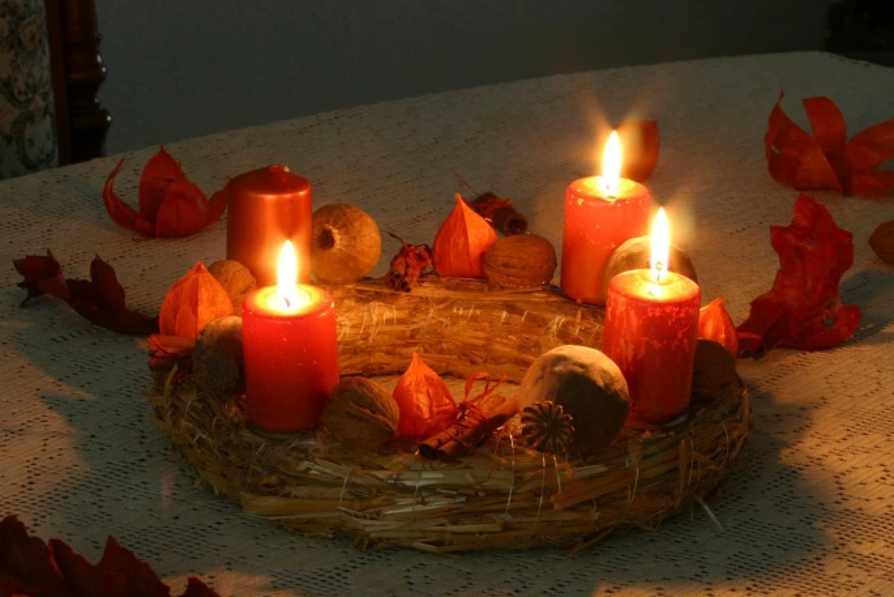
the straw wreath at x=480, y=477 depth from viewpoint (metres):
0.985
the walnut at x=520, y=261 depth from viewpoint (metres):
1.210
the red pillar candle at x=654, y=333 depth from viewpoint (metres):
1.033
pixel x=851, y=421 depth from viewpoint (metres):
1.148
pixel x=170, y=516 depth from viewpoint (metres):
1.043
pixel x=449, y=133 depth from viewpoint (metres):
1.607
